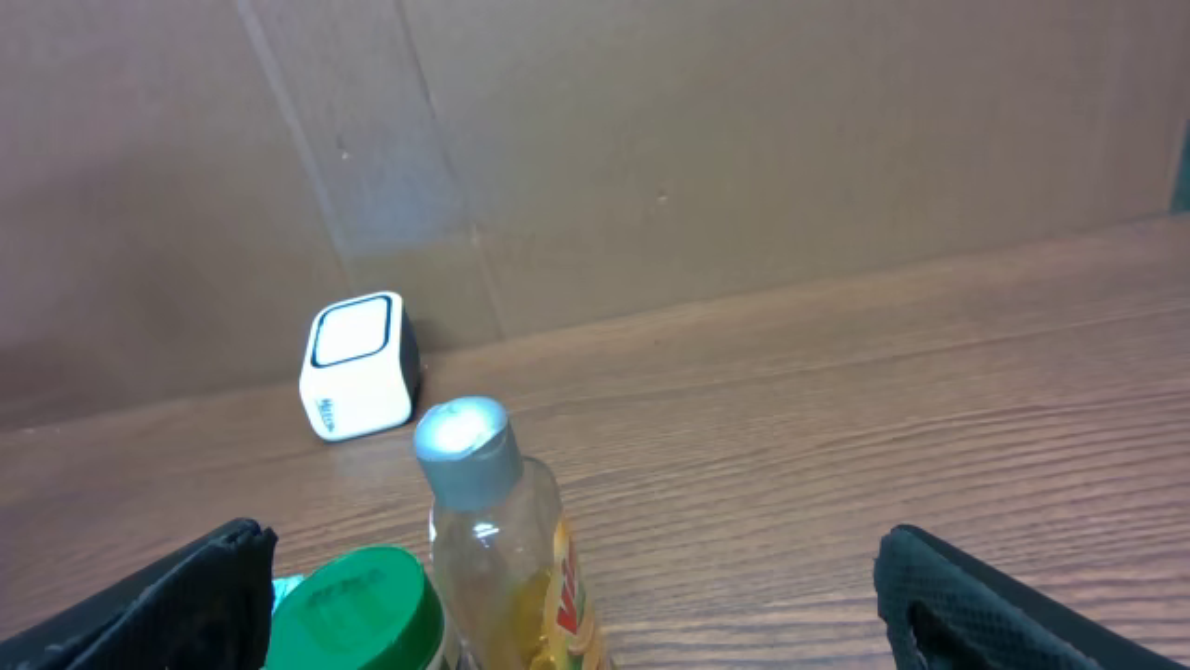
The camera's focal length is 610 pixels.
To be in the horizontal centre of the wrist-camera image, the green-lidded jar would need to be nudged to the right.
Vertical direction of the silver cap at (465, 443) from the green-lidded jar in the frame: up
